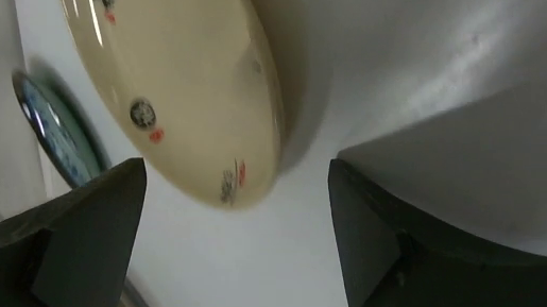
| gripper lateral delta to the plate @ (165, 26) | left by 3 cm |
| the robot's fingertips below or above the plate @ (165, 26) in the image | below |
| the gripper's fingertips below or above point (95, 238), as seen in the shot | above |
